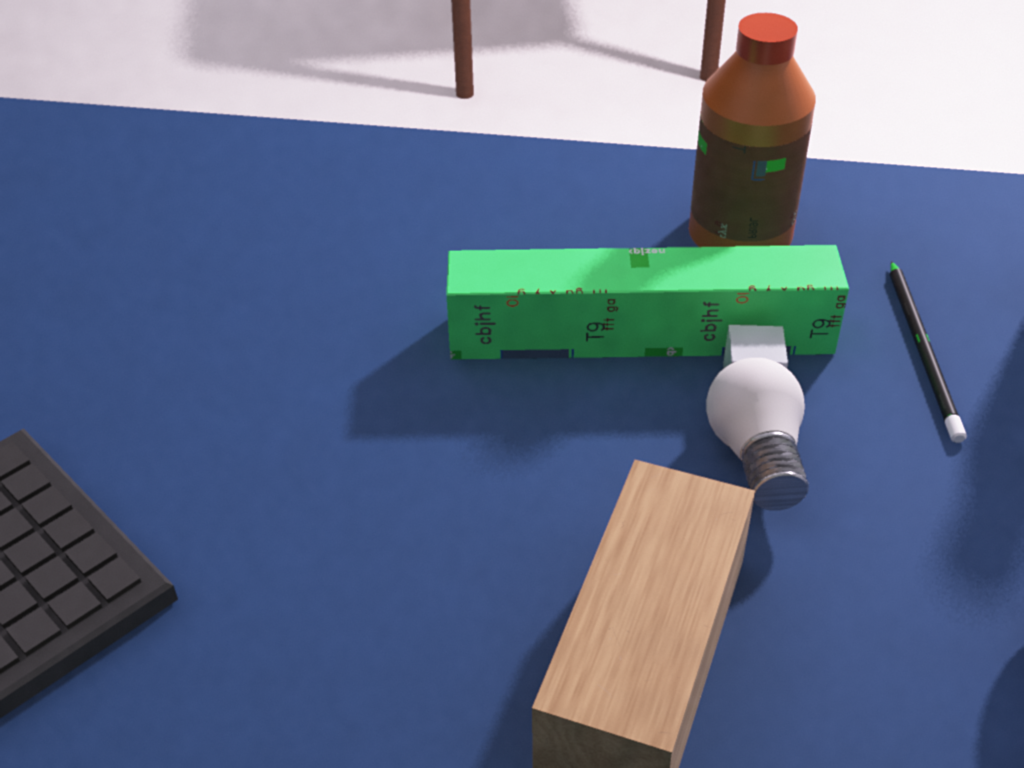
From the bottle @ column 752, row 140 to the pen @ column 927, row 356 it is 14.1 cm.
Between the bottle @ column 752, row 140 and the block @ column 644, row 625, the lens is nearest to the block.
A string stretched from the point at column 474, row 636 to the bulb @ column 762, row 428 would measure 15.9 cm.
